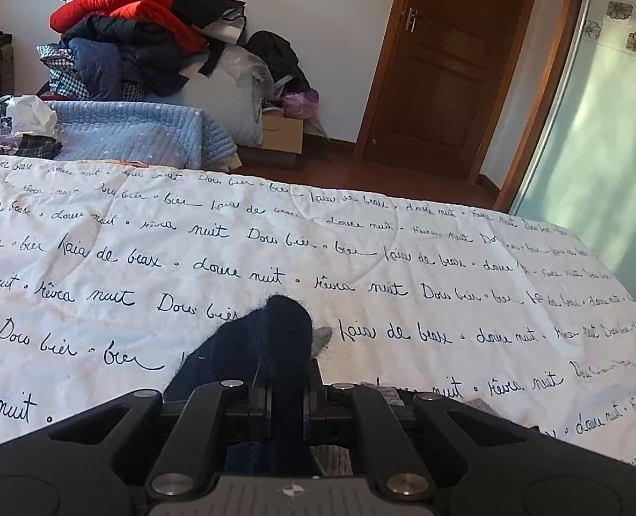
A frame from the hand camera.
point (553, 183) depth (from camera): 1.26 m
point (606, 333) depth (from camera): 0.45 m
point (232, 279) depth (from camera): 0.39 m
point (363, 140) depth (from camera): 2.42 m
